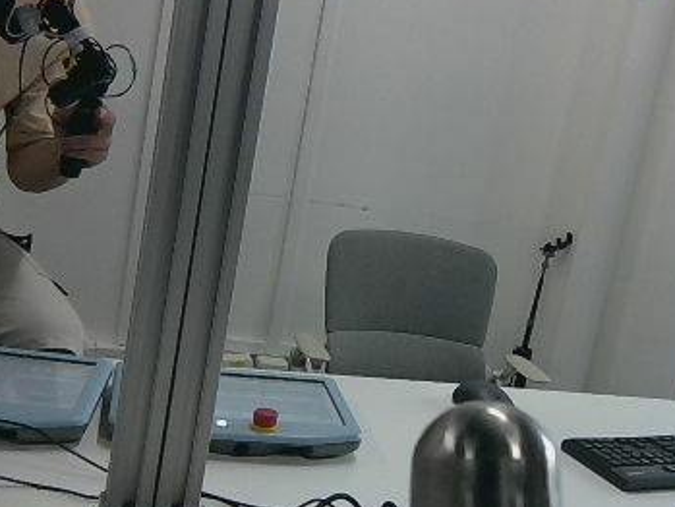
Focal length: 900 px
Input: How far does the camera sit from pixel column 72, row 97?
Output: 122.3 cm
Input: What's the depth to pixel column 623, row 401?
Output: 155.2 cm
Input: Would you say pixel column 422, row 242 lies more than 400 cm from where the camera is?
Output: no
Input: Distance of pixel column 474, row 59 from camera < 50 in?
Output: no
